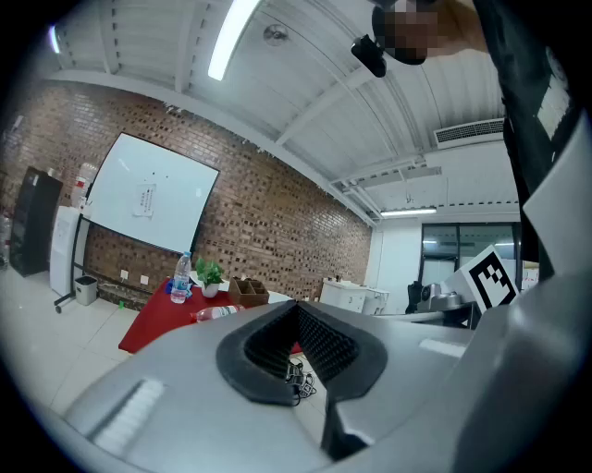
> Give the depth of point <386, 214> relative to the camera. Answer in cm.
326.2 centimeters
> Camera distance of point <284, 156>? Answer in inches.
83.6 inches
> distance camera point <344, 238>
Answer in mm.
3081 millimeters
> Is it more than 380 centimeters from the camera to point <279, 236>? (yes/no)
No
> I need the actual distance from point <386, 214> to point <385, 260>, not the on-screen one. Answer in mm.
1267 millimeters
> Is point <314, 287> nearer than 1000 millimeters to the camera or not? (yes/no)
No
